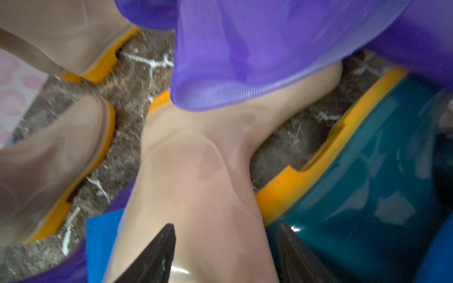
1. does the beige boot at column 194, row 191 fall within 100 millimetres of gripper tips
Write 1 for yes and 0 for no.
1
